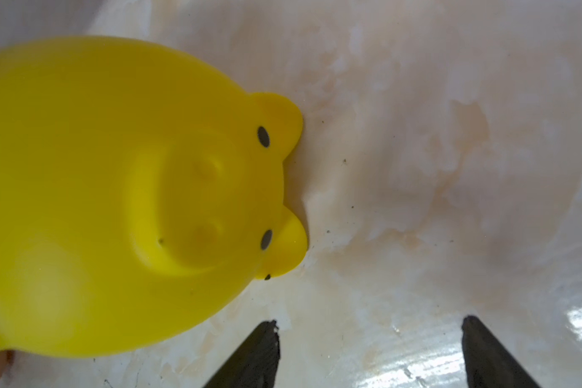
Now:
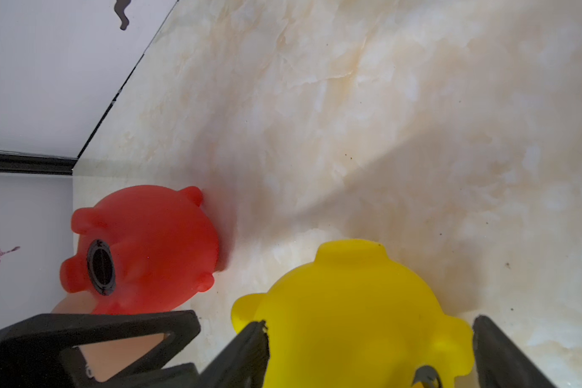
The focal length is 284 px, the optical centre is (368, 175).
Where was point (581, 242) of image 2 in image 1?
[405, 118]
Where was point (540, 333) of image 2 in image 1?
[378, 224]
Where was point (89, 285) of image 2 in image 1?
out of view
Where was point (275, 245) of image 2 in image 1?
hidden
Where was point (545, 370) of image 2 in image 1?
[386, 260]
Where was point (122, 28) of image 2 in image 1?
out of view
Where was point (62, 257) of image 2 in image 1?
out of view
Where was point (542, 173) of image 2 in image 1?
[367, 54]
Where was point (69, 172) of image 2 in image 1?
out of view
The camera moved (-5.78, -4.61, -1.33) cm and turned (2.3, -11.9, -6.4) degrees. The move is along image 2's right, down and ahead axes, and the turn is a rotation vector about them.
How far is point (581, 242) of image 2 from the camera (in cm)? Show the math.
Match in image 1: (405, 118)
Lens distortion: small
Corrected for the turn = (405, 118) rotated by (-2.3, 11.9, 6.4) degrees = (473, 135)
Disparity in x = 473 - 581 = -108 px
Pixels from centre = 473 - 368 = 105 px
Depth = (focal length × move right - pixels from centre × move ahead) / disparity = (284 × (-5.78) - 105 × (-1.33)) / (-108) = (-1641.52 - (-139.65)) / (-108) = -1501.87 / (-108) = 13.9 cm
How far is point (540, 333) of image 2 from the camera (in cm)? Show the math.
Match in image 1: (378, 224)
Lens distortion: small, but non-square pixels can throw off triangulation
Depth ≈ 14.4 cm
